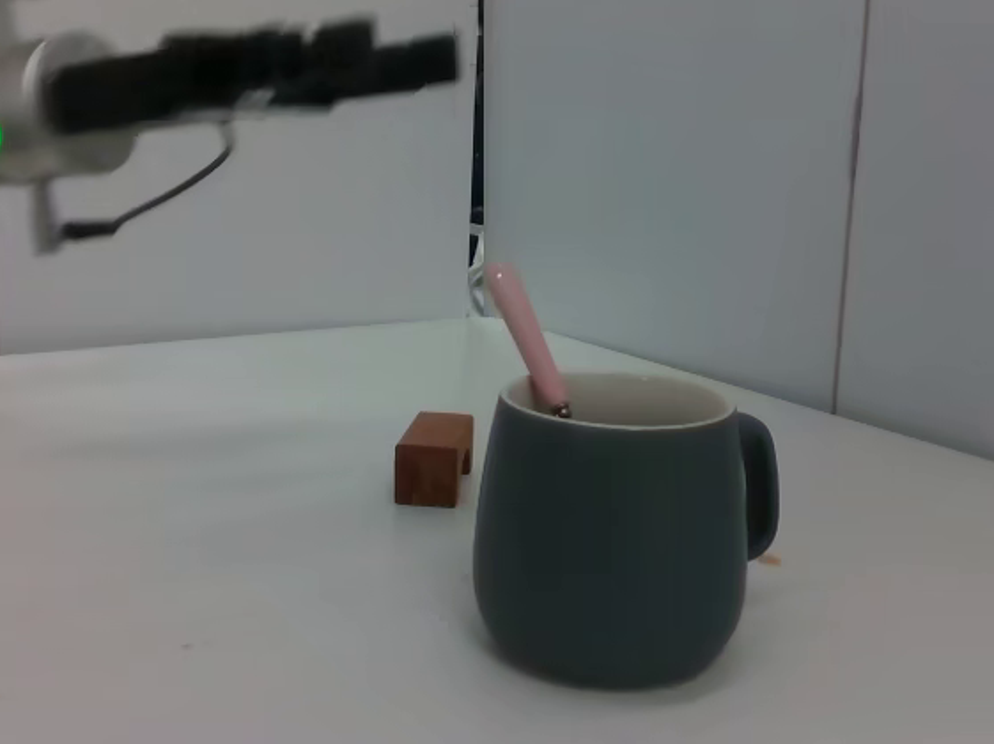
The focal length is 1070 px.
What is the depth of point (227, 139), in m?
0.872
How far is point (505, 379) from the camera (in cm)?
77.8
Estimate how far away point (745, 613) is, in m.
0.408
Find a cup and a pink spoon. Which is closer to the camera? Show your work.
Cup: at (629, 512), depth ≈ 32.6 cm
Pink spoon: at (534, 349), depth ≈ 38.4 cm
Depths: 32.6 < 38.4
Answer: cup
